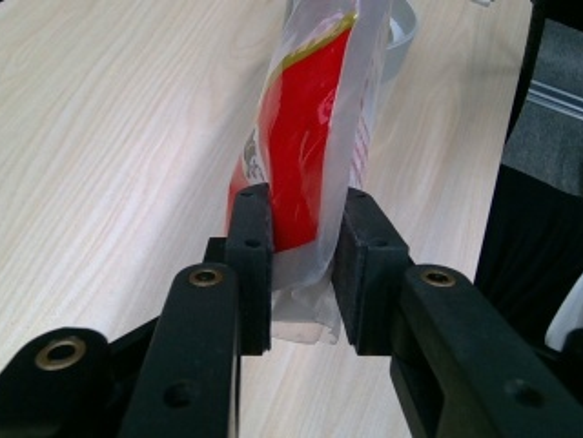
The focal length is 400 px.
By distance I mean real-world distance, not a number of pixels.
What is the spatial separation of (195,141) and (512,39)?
1.114 ft

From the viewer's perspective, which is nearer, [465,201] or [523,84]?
[465,201]

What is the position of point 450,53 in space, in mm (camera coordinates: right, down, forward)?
(157, -163, 397)

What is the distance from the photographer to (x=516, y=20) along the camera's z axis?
1.393 ft

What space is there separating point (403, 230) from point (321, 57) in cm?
23.9

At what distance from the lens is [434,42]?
401 millimetres

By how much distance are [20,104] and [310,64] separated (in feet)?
1.108

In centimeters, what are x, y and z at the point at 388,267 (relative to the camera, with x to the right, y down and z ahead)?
(2.0, 1.0, 8.3)

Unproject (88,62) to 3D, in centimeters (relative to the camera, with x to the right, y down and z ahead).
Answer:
(-18.6, -14.3, 35.3)

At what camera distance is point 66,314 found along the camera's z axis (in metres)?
0.265

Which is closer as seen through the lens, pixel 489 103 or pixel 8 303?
pixel 8 303

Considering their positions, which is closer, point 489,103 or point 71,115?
point 71,115

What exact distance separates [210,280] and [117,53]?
35.9 cm

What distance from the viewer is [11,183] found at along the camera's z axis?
300mm

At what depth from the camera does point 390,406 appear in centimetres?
26.4

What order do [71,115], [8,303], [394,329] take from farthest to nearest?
1. [71,115]
2. [8,303]
3. [394,329]

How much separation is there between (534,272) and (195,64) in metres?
0.380

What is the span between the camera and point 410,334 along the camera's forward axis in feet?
0.251

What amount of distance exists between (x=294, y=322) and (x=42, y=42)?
0.394m

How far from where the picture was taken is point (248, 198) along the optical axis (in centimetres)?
10.6

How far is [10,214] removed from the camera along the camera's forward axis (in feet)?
0.950

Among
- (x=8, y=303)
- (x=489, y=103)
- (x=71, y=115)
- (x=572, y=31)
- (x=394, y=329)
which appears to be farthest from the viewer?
(x=572, y=31)

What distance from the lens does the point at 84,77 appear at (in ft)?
1.134
